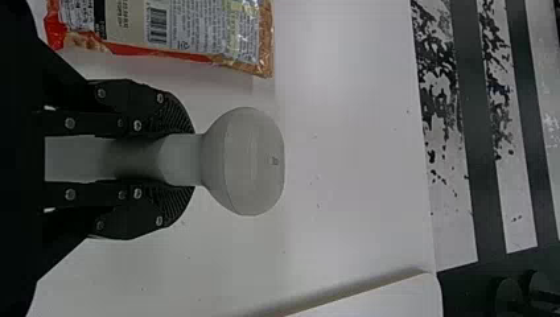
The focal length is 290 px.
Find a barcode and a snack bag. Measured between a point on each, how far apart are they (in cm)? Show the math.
Barcode: pixel (156, 13), depth ≈ 25.9 cm
Snack bag: pixel (217, 32), depth ≈ 28.5 cm
Offset in the image plane ≈ 5.0 cm
Depth offset = 28.5 − 25.9 = 2.6 cm
Total distance = √(offset in the image plane² + depth offset²) = √(5.0² + 2.6²) = 5.6 cm
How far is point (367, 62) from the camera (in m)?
0.435
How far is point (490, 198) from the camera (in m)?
1.841
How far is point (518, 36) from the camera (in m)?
2.284
